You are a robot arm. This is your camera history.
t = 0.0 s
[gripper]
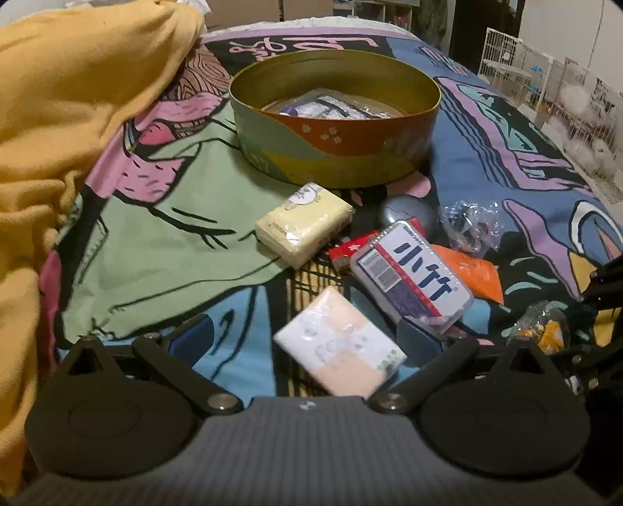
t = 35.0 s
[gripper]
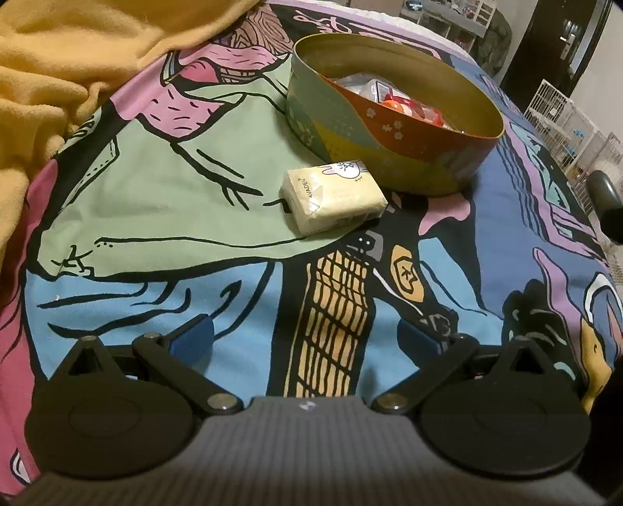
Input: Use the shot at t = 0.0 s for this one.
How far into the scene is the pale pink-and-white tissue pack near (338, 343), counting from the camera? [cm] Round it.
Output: 18 cm.
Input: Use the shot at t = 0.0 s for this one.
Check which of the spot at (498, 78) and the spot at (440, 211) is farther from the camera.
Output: The spot at (498, 78).
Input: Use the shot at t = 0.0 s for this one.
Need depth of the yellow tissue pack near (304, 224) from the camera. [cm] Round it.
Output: 25 cm.
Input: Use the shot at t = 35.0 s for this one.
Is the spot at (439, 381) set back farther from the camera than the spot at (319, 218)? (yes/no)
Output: No.
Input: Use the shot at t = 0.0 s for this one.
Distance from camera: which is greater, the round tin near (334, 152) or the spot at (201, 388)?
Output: The round tin near (334, 152).
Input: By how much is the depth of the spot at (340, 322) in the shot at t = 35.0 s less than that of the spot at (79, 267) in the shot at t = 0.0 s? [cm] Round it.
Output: 6 cm.
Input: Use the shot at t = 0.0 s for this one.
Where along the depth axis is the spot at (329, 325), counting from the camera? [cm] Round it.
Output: 18 cm.
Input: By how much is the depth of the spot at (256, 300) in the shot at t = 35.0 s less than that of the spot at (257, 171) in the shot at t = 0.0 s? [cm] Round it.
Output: 15 cm.
